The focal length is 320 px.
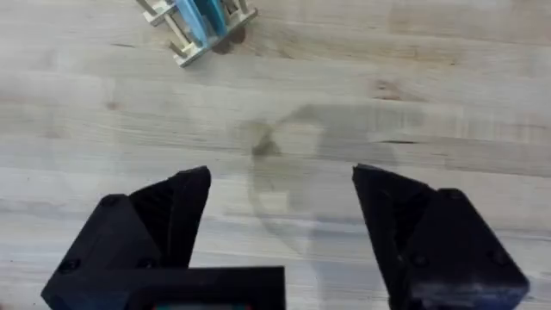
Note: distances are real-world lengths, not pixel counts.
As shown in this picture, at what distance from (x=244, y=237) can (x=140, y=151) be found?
18.8 centimetres

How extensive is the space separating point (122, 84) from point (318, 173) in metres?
0.299

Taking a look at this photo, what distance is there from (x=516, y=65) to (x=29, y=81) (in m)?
0.675

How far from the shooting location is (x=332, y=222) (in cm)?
44.8

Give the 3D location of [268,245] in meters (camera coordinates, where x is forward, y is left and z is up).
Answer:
(0.449, 0.016, -0.136)

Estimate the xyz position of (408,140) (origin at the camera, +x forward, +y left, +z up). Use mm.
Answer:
(442, -181, 14)

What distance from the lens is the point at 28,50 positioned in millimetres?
433

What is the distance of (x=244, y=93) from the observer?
1.435ft

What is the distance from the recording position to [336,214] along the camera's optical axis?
1.467ft

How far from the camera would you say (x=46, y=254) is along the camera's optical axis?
0.448m

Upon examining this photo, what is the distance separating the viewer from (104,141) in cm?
44.0

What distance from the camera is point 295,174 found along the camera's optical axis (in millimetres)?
444

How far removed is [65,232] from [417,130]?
0.519m

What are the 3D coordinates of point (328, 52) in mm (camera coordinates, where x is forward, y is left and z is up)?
(435, -68, 136)

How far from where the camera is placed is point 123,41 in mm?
433

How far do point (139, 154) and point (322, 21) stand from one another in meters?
0.315

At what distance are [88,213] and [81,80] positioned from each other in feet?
0.610

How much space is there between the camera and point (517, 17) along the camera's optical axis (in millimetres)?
434
